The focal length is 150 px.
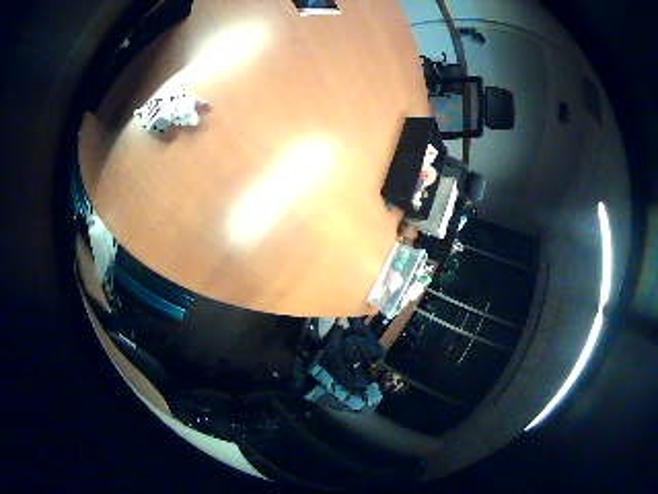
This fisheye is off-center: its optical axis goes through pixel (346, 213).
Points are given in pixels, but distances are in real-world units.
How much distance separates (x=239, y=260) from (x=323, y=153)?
324 millimetres

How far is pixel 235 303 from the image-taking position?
11.43 inches

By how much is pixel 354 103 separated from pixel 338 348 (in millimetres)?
1317

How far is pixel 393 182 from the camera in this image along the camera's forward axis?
1.919 feet

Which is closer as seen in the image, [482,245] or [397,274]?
[397,274]

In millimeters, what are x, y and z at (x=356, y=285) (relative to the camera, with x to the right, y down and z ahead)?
(42, 362, 706)

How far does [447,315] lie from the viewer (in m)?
4.128

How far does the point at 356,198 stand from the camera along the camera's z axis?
52.2 centimetres

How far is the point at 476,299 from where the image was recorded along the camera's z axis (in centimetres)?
366.2

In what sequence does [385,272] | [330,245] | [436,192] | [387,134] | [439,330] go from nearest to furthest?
1. [330,245]
2. [387,134]
3. [436,192]
4. [385,272]
5. [439,330]

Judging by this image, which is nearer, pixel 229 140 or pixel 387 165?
pixel 229 140

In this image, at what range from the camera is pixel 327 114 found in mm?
347

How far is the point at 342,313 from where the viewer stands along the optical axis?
697 mm

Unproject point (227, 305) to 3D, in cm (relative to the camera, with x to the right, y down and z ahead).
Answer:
(-104.5, 81.8, 96.0)

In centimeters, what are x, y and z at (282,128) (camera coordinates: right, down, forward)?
(-13.6, -17.1, 28.1)

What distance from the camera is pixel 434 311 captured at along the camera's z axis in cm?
443.7

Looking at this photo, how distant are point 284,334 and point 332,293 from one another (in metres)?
1.479

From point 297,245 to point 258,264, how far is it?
0.111m

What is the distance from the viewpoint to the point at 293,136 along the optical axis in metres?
0.304

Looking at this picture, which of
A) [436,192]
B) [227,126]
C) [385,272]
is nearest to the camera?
[227,126]

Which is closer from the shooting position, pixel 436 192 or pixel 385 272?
pixel 436 192

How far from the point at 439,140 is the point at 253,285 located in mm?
970

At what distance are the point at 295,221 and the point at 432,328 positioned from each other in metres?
6.714
